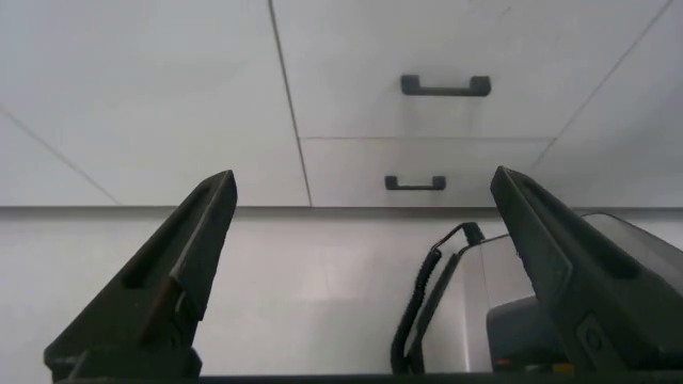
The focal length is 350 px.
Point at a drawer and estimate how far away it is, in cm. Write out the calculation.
Location: (541, 44)
Opposite edges: (285, 68), (612, 68)
Size in the image = 612 - 285 = 327 px
Physical size ≈ 39.3 cm
Depth = focal length · physical size / size in the image = 350 · 39.3 / 327 = 42.1 cm
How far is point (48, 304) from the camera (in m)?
0.78
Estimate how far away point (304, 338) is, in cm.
72.2
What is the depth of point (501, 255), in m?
0.50
